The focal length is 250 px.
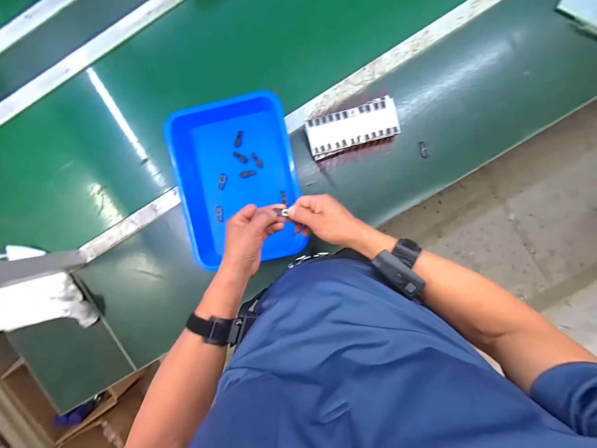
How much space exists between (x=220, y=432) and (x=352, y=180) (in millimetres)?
518

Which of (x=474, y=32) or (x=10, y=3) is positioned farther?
(x=10, y=3)

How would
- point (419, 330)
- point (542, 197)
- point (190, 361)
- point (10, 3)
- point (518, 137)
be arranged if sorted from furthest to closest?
point (542, 197) → point (10, 3) → point (518, 137) → point (190, 361) → point (419, 330)

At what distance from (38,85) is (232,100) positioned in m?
0.50

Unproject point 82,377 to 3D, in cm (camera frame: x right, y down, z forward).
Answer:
(-54.3, 38.6, 63.4)

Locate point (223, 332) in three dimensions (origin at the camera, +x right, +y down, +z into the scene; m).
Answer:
(-0.109, 0.157, 0.364)

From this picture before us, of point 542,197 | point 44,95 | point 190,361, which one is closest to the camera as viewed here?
point 190,361

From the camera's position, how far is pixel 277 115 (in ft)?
1.85

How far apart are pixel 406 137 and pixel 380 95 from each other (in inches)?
4.43

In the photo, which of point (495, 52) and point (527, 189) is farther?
point (527, 189)

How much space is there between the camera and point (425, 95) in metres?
0.58

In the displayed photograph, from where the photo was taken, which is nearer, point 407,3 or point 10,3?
point 407,3

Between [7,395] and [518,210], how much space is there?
2.62m

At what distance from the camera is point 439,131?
58.2 centimetres

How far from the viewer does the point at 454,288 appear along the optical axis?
0.33m

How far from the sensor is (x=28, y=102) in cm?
64.6

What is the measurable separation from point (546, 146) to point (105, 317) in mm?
1844

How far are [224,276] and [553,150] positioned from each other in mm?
1608

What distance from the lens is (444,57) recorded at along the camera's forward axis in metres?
0.58

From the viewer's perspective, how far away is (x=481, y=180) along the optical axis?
4.359 ft

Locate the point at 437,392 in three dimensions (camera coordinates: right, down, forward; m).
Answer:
(0.102, 0.124, 0.186)

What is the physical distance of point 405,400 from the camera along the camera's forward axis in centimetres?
18.2

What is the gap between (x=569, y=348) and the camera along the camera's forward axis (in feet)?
0.83
